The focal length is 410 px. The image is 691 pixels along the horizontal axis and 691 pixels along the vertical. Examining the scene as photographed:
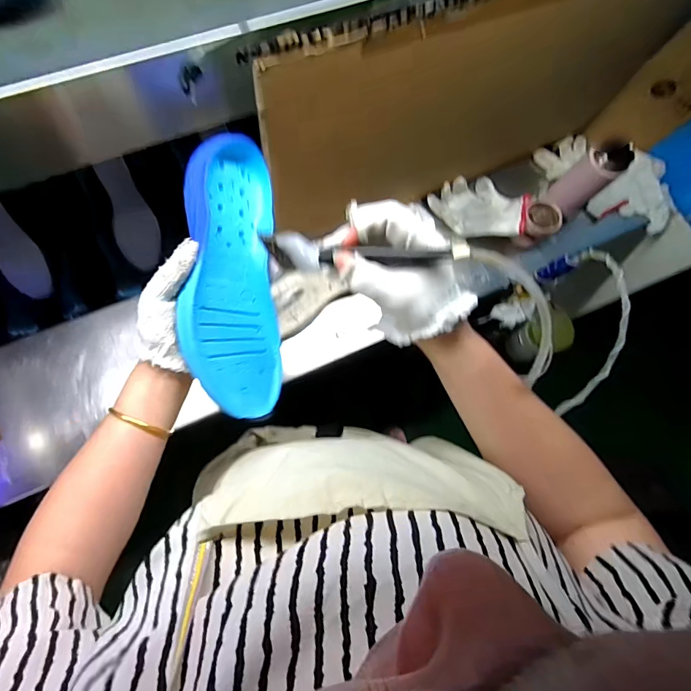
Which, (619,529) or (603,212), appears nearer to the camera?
(619,529)

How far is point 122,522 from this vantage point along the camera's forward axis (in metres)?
0.34

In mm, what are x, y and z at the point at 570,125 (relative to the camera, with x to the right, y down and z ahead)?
(446, -445, 835)

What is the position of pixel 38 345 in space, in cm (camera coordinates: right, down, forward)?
(-51.2, -0.1, 63.3)

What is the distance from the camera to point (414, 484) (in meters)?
0.27

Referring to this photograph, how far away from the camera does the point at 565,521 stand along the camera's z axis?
1.062 ft

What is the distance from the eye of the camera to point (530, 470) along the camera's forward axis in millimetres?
338

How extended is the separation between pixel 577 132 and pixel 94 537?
1051mm

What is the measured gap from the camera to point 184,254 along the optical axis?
336 mm

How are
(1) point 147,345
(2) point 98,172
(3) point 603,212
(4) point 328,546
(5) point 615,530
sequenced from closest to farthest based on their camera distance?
(4) point 328,546 → (5) point 615,530 → (1) point 147,345 → (2) point 98,172 → (3) point 603,212

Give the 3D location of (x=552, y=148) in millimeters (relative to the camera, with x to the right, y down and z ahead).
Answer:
(435, -423, 887)

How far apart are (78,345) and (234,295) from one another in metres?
0.43

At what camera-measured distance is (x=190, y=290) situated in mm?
342

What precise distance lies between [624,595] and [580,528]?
51 mm

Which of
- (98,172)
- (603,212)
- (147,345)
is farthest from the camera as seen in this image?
(603,212)

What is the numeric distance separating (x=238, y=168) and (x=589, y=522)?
0.42 metres

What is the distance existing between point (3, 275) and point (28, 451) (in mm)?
323

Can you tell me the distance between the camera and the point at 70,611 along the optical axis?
10.78 inches

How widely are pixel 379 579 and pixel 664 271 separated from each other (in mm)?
1052

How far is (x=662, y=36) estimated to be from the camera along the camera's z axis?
2.171ft

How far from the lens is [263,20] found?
321 mm

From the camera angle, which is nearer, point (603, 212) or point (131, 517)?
point (131, 517)

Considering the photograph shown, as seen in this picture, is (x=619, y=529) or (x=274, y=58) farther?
(x=274, y=58)
